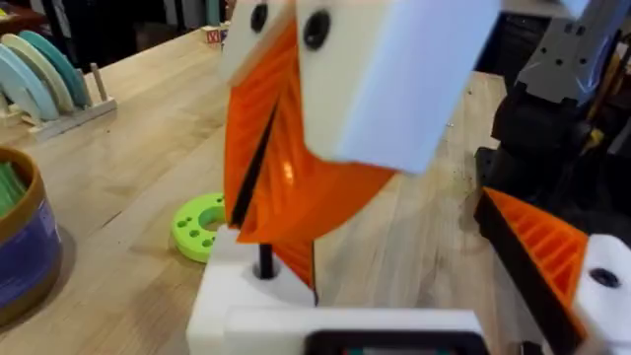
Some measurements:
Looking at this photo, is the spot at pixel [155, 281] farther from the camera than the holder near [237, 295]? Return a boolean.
true

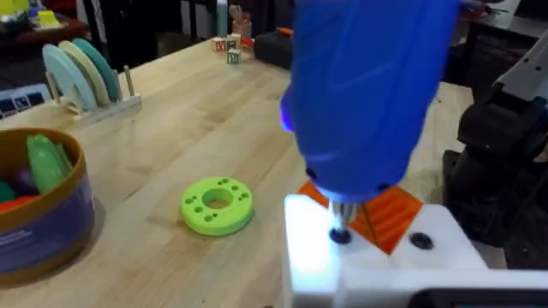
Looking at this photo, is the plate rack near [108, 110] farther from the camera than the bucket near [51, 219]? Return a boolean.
true

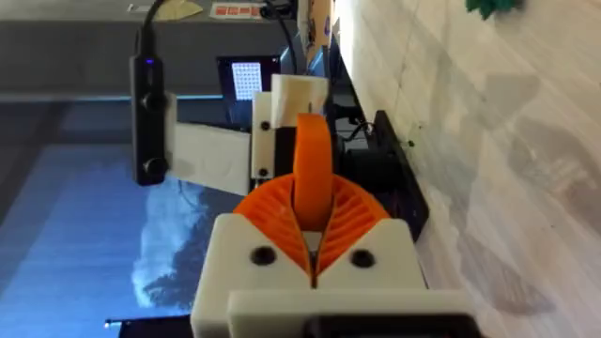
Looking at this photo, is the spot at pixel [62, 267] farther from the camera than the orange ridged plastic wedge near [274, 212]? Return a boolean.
true

